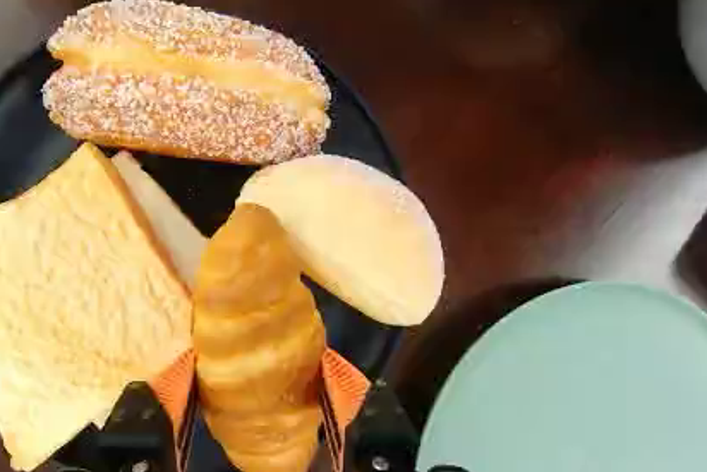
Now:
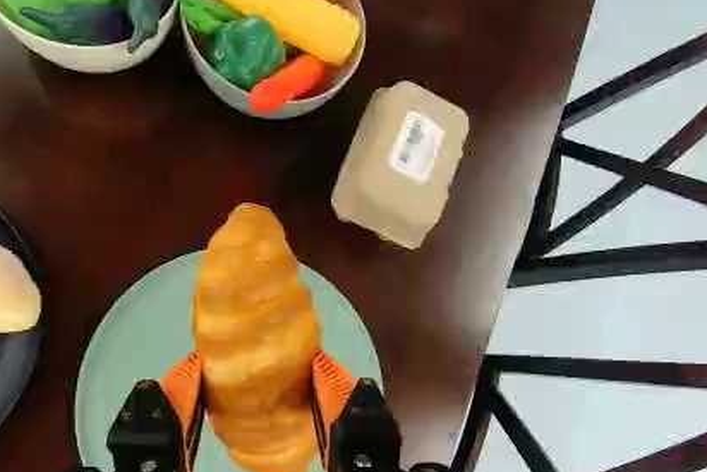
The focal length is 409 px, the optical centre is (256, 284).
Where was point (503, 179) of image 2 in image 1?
out of view
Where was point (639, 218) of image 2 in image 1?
out of view
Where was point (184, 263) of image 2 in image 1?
[591, 293]
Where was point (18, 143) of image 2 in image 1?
[418, 51]
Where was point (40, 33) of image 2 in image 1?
out of view
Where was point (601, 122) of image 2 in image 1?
out of view
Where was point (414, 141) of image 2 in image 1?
out of view
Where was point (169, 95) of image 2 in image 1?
[618, 42]
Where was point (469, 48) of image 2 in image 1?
out of view
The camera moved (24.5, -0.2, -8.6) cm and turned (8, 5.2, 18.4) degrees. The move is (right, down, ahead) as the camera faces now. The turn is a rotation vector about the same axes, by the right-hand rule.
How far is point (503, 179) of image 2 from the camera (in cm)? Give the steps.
In image 1: out of view, so can't triangulate
Depth ≈ 44.9 cm
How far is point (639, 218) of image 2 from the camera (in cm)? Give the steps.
In image 1: out of view, so can't triangulate
Depth ≈ 138.1 cm
